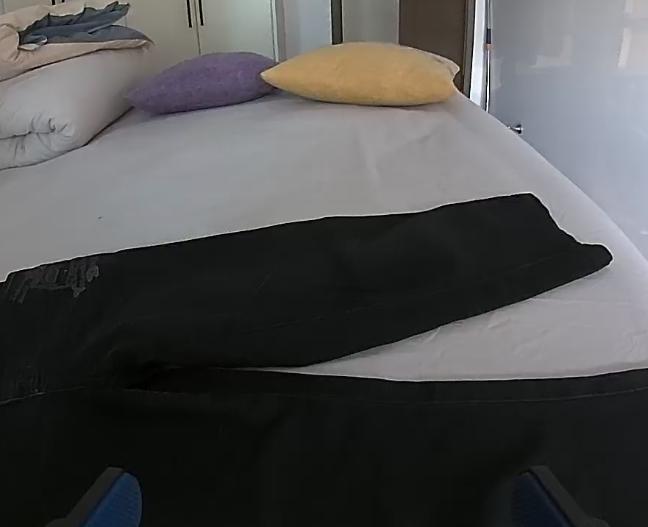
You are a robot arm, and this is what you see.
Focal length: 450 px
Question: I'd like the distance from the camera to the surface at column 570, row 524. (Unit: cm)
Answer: about 7.7 cm

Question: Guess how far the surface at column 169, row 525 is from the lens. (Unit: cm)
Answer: about 22.7 cm

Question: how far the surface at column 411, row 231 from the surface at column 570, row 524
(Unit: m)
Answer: about 0.417 m

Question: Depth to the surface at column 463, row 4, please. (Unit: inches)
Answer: about 93.1 in

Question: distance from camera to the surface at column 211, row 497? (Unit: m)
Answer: about 0.244 m

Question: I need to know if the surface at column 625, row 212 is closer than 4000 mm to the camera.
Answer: yes

